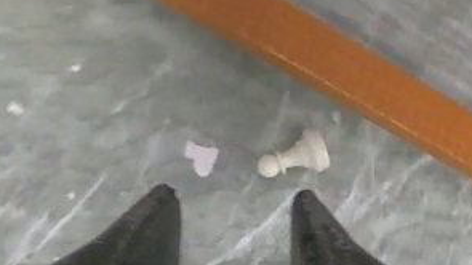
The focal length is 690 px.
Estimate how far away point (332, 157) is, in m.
0.259
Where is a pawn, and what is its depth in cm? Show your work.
Position in the image: (308, 155)
Endpoints: (264, 156), (325, 149)
Size in pixels = sqrt((325 - 264)^2 + (156 - 149)^2) = 61 px
True size ≈ 2.2 cm
Depth = focal length * true size / size in pixels = 690 * 2.2 / 61 = 24.9 cm
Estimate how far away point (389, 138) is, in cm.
26.7
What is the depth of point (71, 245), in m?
0.226
